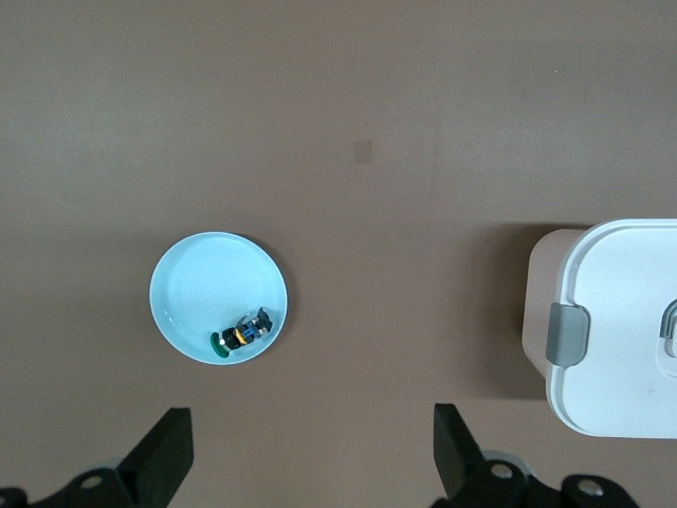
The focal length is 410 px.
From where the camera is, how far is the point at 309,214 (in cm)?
54.3

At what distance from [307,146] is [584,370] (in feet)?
1.343

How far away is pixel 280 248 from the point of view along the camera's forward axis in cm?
55.0

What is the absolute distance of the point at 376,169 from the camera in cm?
53.3

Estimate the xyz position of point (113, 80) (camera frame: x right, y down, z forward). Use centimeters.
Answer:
(-28.8, -22.4, 51.2)

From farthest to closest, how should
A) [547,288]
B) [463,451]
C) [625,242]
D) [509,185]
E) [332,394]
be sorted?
[332,394]
[509,185]
[547,288]
[625,242]
[463,451]

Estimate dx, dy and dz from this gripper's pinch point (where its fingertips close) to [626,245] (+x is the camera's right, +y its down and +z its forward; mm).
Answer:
(292, -76, 237)

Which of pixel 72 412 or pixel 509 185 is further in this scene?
pixel 72 412

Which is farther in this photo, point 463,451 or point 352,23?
point 352,23

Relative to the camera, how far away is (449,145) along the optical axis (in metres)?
0.527

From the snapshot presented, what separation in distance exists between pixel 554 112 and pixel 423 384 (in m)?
0.404

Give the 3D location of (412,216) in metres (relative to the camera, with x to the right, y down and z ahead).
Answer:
(0.093, -0.056, 0.543)

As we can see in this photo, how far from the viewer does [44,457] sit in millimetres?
604

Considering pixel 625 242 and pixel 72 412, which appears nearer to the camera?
pixel 625 242

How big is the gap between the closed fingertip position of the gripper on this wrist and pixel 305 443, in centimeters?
48.7

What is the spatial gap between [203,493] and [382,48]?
679mm

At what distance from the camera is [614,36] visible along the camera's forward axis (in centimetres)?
50.5

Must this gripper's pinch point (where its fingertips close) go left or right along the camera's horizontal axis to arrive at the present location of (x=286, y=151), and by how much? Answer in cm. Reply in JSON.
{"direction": "left", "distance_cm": 6.2}

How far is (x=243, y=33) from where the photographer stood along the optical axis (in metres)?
0.503

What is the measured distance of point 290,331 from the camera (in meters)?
0.571

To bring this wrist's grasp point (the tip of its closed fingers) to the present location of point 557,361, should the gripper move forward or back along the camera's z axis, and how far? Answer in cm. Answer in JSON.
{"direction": "forward", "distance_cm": 25.7}

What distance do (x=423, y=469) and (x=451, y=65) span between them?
22.27 inches

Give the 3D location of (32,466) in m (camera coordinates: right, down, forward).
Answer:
(-0.461, 0.309, 0.606)

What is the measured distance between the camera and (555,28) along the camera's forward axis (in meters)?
0.503

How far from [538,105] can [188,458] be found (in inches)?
21.71

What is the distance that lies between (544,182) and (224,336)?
1.507 feet

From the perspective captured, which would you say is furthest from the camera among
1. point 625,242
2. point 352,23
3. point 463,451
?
point 352,23
